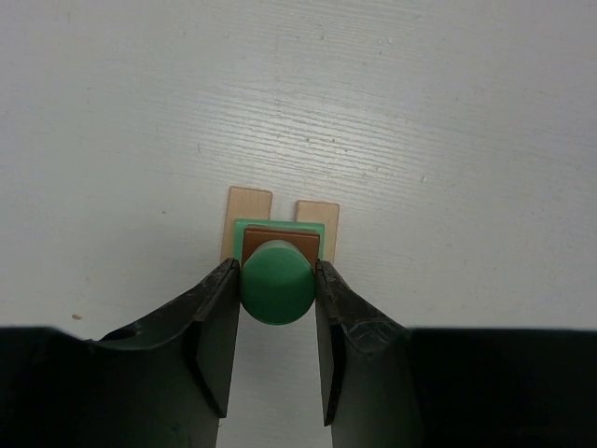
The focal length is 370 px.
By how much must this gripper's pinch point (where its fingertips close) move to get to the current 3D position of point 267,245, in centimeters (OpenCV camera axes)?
(-0.5, -0.9, 0.8)

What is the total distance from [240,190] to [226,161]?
0.089 ft

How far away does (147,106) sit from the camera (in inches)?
10.24

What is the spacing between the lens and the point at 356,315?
0.088m

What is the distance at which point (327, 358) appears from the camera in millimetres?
100

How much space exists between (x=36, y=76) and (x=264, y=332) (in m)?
0.245

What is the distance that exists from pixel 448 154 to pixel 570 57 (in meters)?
0.117

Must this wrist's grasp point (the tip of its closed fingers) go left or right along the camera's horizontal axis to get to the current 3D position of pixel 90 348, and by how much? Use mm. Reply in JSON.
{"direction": "left", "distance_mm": 18}

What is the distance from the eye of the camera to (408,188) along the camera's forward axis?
0.896 feet

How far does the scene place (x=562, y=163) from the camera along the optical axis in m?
0.277

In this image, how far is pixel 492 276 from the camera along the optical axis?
28.1 cm

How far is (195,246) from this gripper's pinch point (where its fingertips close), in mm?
136

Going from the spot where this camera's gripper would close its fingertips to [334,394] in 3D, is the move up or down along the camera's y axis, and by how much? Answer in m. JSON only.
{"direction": "down", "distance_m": 0.023}

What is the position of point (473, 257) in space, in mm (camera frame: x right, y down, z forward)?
(140, 23, 279)

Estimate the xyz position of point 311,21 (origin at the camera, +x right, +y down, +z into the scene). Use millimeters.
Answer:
(14, -148, 261)

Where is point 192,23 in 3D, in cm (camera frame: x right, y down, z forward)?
(-7.0, -14.4, 25.7)

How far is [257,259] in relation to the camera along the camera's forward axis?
0.139 m

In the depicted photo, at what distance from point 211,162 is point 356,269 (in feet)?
0.436

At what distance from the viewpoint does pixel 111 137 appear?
10.25 inches

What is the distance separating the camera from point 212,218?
0.268 m

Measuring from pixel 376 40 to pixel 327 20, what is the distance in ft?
0.125

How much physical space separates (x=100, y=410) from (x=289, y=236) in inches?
6.13

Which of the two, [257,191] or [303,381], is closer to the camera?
[257,191]
